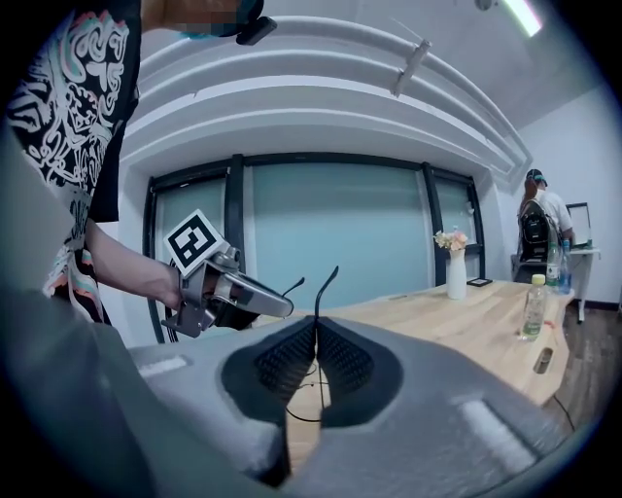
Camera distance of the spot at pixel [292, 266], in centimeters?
approx. 100.4 centimeters
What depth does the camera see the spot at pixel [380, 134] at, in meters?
approx. 0.806 meters
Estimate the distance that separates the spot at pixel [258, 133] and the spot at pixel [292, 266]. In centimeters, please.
approx. 89.9 centimeters
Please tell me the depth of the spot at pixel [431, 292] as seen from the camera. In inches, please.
approx. 24.7 inches
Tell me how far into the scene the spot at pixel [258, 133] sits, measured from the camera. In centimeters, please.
approx. 74.9 centimeters
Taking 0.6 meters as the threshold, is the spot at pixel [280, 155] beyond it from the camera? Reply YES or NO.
YES
